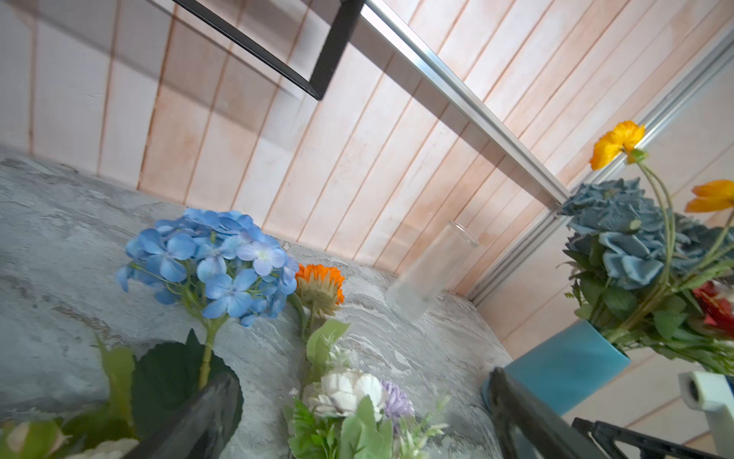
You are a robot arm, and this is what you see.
Query: Does the blue hydrangea at pixel column 207, row 260 appear on the left or right relative to the tool tip?
Result: Left
Query: Quick check: fingertips to the blue hydrangea at pixel column 207, row 260, along the approach axis, how far? No need to be exact.
Result: Roughly 133 mm
